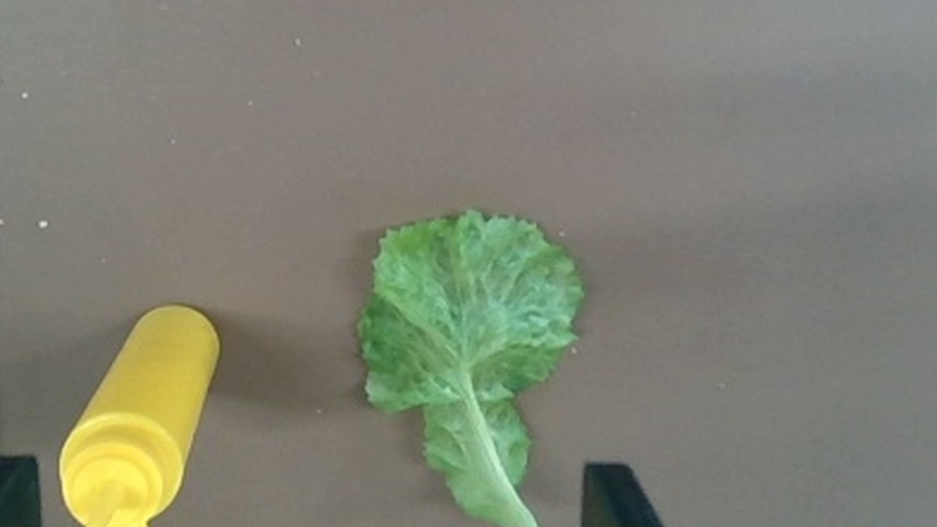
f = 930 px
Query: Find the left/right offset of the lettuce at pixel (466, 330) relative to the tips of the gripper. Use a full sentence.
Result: Seen from the wrist camera, the lettuce at pixel (466, 330) is offset from the fingertips by 5.8 centimetres right.
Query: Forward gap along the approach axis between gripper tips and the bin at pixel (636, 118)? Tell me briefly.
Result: I can't find the bin in this picture.
